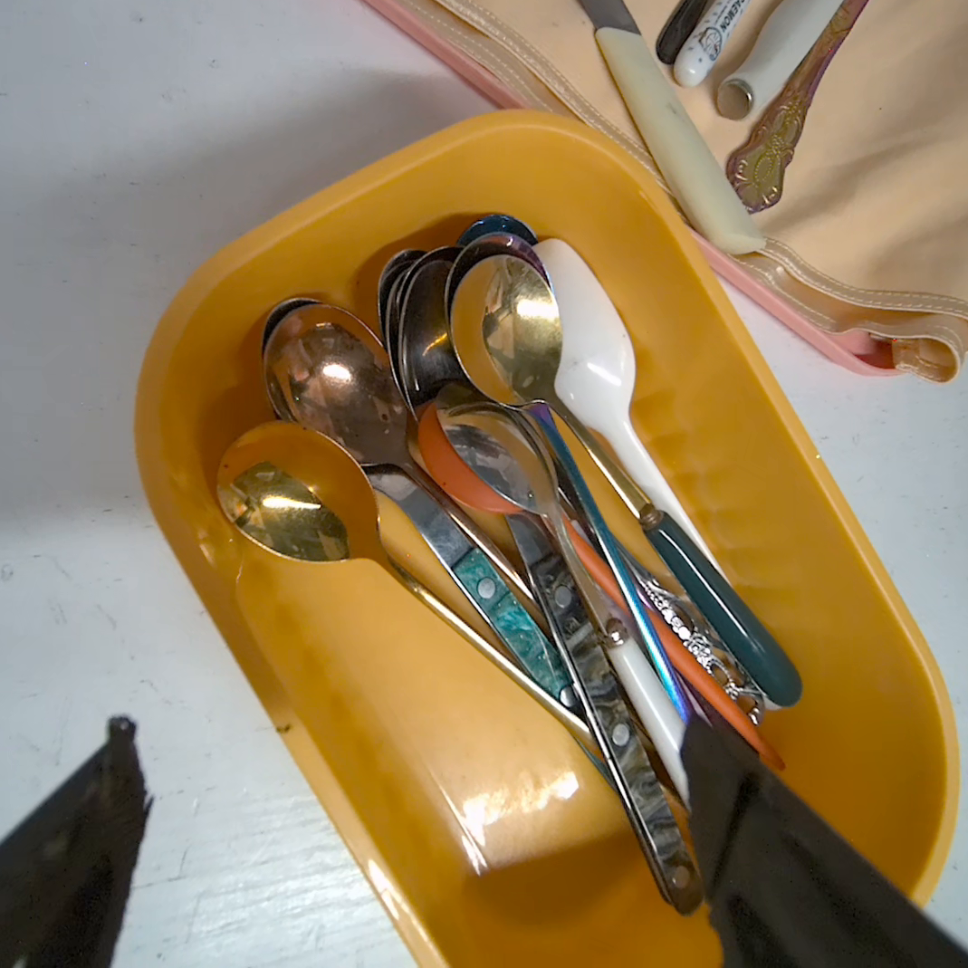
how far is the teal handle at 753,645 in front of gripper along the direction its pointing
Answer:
9.7 cm
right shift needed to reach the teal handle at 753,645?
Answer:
yes
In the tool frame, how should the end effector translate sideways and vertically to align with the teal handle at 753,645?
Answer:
12.2 cm right; 8.0 cm down
